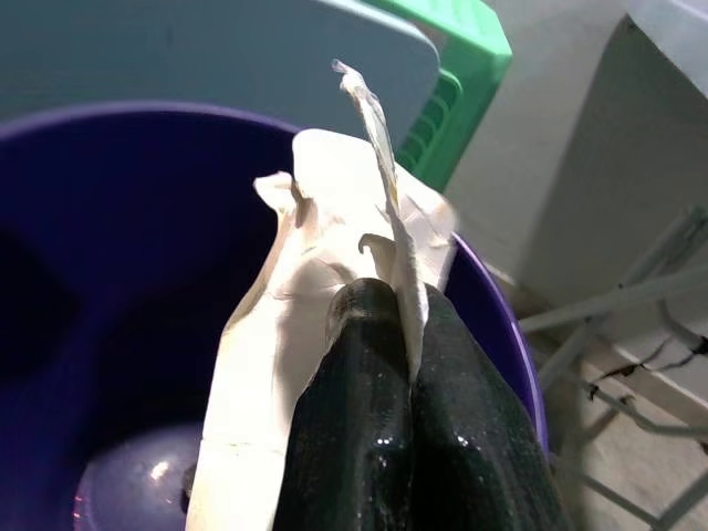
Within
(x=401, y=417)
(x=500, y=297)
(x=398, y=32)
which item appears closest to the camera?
(x=401, y=417)

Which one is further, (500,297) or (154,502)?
(154,502)

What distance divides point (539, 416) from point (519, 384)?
21 mm

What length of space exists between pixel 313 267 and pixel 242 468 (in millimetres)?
58

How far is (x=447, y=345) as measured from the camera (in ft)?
0.218

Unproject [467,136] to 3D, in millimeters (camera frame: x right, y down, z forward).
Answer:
(171, -204, 705)

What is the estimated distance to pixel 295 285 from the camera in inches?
5.18

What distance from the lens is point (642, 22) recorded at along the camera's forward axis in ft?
2.360

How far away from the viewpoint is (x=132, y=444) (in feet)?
1.460

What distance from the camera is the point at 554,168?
98.4cm

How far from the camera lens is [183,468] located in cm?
46.2

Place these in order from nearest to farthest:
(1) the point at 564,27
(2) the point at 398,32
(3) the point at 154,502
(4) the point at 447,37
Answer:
1. (2) the point at 398,32
2. (3) the point at 154,502
3. (4) the point at 447,37
4. (1) the point at 564,27

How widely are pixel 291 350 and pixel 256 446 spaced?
2.8 cm

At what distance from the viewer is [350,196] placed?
0.458 feet

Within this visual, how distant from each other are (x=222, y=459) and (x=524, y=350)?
19.1 cm

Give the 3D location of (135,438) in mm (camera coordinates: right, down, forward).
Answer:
(-226, 175, 447)

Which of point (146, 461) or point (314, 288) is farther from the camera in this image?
point (146, 461)

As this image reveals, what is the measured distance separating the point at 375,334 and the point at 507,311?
20.9 centimetres

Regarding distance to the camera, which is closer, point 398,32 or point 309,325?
point 309,325

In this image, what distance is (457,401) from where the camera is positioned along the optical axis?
0.059 metres

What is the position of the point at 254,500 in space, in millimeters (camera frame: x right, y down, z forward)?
(-21, 48, 90)

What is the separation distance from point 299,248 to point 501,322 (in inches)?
6.47

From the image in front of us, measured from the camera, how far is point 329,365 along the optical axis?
0.066 m
